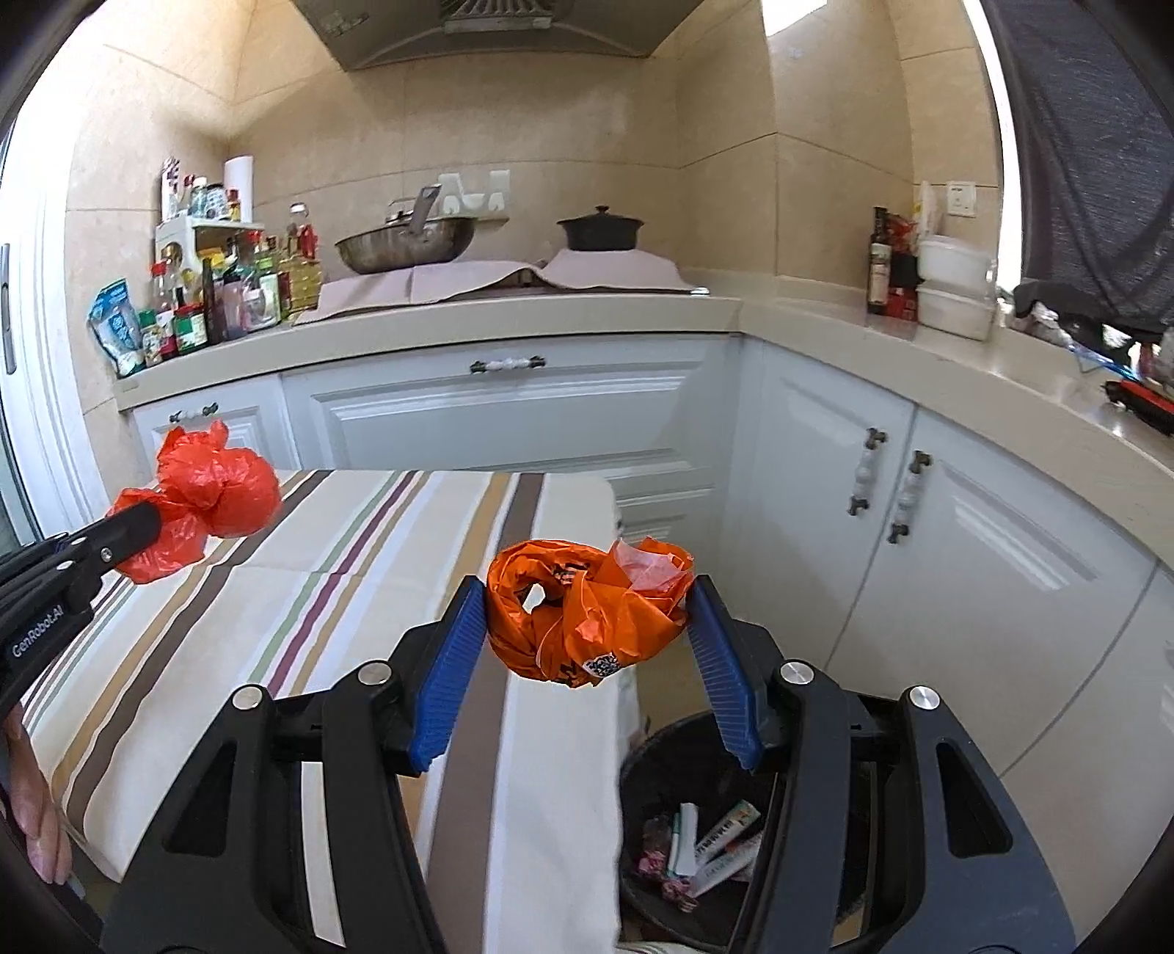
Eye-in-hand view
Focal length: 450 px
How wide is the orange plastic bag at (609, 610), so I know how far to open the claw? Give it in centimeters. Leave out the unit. 5.1
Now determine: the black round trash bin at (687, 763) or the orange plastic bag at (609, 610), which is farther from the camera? black round trash bin
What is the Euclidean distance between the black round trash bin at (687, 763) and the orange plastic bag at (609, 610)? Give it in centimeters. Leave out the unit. 40.9
